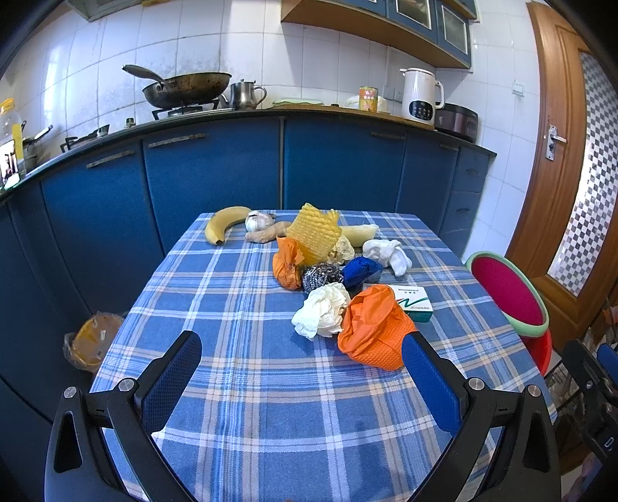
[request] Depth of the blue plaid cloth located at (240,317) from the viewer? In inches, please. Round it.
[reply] 11 in
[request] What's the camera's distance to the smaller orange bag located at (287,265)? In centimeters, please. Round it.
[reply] 31 cm
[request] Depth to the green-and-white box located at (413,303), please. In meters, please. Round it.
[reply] 0.27 m
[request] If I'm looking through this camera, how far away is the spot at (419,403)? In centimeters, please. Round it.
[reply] 18 cm
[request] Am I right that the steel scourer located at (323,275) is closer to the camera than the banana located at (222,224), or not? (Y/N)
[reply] Y
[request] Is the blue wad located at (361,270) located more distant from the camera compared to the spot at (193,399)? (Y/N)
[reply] Y
